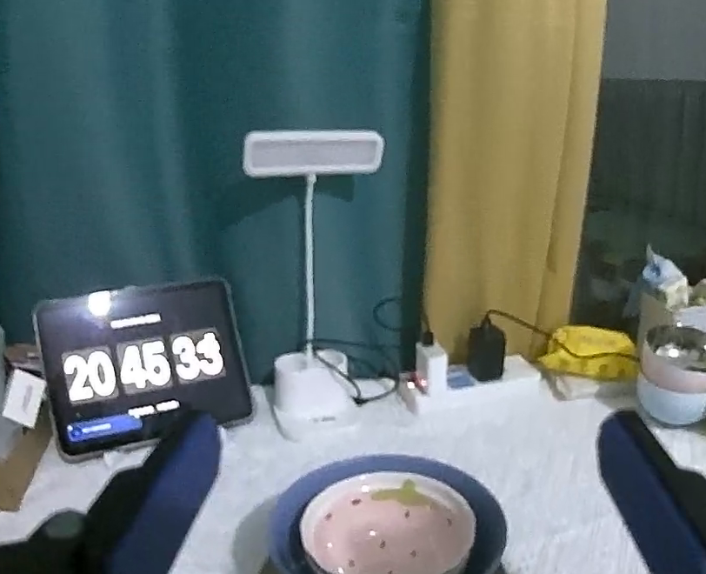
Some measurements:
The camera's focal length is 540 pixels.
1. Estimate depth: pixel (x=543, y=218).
26.4 inches
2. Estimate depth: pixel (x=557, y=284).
28.4 inches
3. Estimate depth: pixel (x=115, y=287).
25.2 inches
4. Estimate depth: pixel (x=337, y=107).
24.5 inches
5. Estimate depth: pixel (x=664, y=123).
39.3 inches
